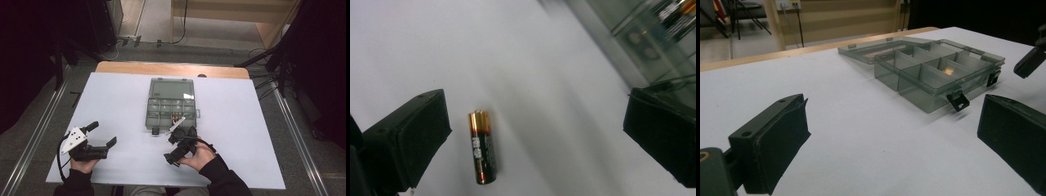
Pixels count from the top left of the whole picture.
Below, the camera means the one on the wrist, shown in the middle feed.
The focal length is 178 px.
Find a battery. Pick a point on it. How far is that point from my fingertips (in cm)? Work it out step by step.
Where the fingertips would meet: pixel (536, 108), depth ~ 11.2 cm
Battery: pixel (483, 147), depth ~ 11.9 cm
Ahead = object depth - fingertip depth = 11.9 - 11.2 = 0.7 cm
Right of the fingertips ~ -3.5 cm
Down from the fingertips ~ 2.7 cm
Straight-line distance = sqrt(ahead**2 + right**2 + down**2) = sqrt(0.7**2 + (-3.5)**2 + 2.7**2) = 4.5 cm
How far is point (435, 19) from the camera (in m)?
0.139
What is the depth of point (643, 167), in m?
0.128
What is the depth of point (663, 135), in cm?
6.3
